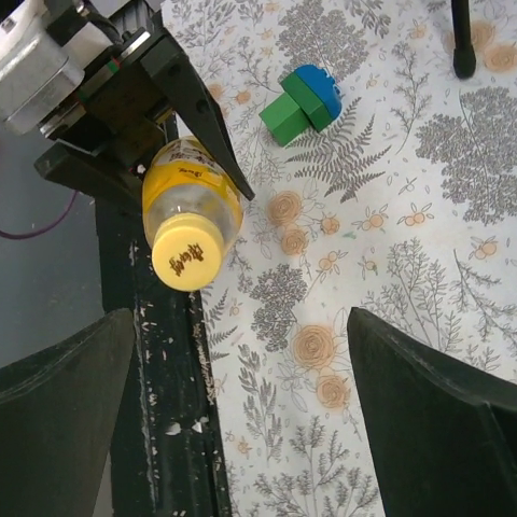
The width of the yellow cap located at 187,250 is 0.029 m.
Out of the bottle located at 191,198 and the yellow cap located at 187,250, closest to the camera is the yellow cap.
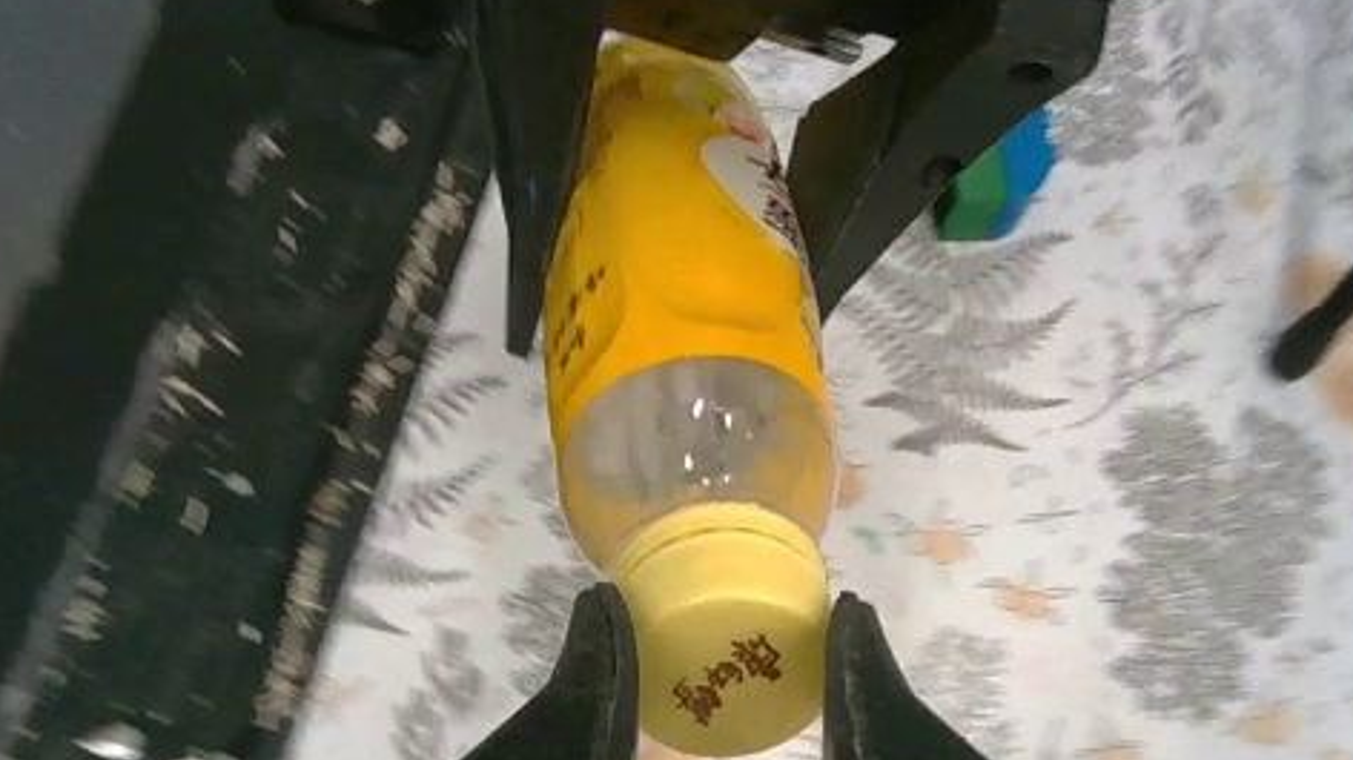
The width of the bottle located at 692,425 is 0.044 m.
Out of the bottle located at 692,425 and the yellow cap located at 726,583, closest to the camera is the yellow cap.
